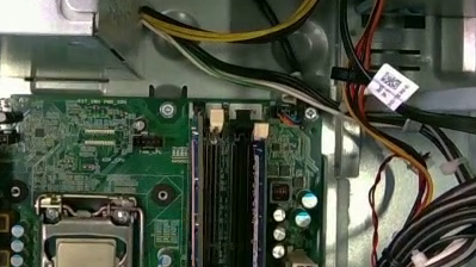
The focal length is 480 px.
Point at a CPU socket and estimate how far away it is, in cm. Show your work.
Pixel: (86, 229)
Edges: (42, 260), (132, 258)
Span in the image = √((132 − 42)² + (260 − 258)²) = 90 px
Actual span ≈ 4.5 cm
Depth = focal length × actual span ÷ span in the image = 480 × 4.5 ÷ 90 = 24.0 cm
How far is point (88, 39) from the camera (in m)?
0.106
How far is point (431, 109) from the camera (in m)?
0.161
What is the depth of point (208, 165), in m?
0.233
